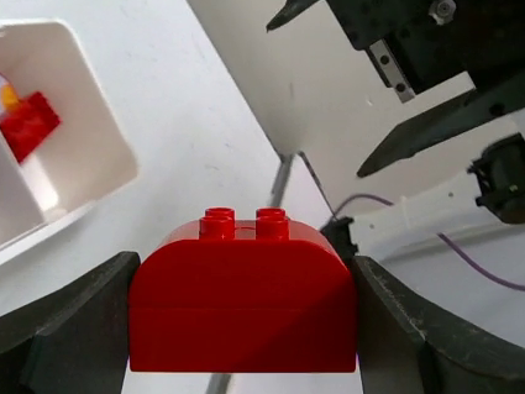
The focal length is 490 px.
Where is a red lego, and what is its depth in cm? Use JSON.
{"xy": [234, 295], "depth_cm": 13.2}
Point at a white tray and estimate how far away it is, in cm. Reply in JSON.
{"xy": [25, 203], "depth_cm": 34.7}
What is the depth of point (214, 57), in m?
0.821
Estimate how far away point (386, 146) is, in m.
0.268
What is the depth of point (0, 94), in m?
0.383
